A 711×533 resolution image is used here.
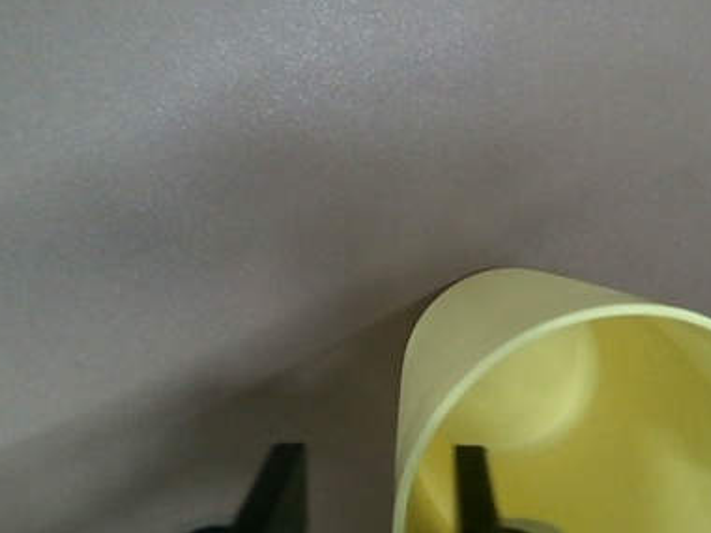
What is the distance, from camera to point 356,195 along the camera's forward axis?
0.632 feet

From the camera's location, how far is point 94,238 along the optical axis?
7.56 inches

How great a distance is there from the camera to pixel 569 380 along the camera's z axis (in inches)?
8.00

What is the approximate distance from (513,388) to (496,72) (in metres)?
0.09

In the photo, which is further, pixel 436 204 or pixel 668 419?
pixel 436 204

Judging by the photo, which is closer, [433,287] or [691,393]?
[691,393]

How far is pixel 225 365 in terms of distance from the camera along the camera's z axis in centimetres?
20.0

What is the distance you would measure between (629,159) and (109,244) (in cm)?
14.1

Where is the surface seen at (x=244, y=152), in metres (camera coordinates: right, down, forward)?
(-0.028, -0.030, 0.189)

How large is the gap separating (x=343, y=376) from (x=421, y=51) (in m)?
0.09

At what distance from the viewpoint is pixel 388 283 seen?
0.20m

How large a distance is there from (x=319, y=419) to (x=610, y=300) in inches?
3.97

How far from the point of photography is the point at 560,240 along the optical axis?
19.8 centimetres

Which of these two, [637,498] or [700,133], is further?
[700,133]

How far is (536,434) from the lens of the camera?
206 mm

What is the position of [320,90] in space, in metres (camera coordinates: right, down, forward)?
(-0.009, -0.046, 0.187)

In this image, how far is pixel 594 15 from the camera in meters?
0.19

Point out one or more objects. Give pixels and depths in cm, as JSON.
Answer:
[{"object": "cup", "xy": [625, 449], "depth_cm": 18.4}]
